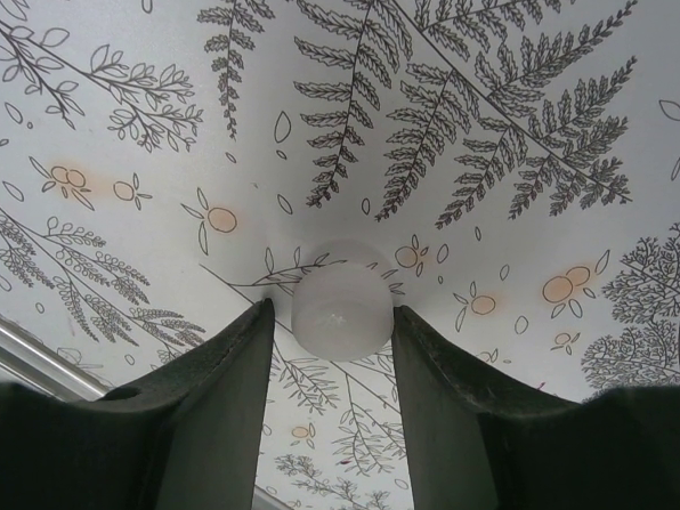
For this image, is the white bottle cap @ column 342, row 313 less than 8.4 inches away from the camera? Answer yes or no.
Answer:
yes
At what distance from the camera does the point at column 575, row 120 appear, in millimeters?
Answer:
115 millimeters
